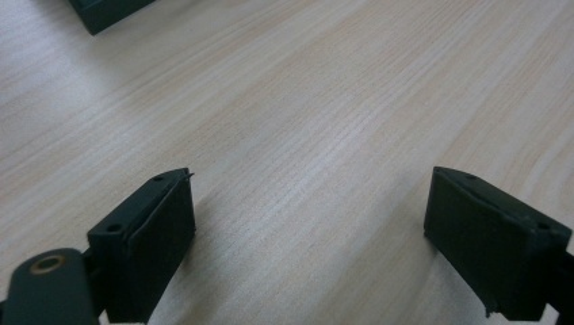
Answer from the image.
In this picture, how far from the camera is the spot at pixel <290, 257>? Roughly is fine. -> 10 centimeters
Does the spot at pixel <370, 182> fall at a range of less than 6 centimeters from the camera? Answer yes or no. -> no
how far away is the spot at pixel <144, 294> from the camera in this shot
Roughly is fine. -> 6 centimeters
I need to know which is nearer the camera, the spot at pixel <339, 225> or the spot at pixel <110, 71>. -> the spot at pixel <339, 225>
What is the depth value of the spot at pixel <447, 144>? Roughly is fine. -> 12 centimeters
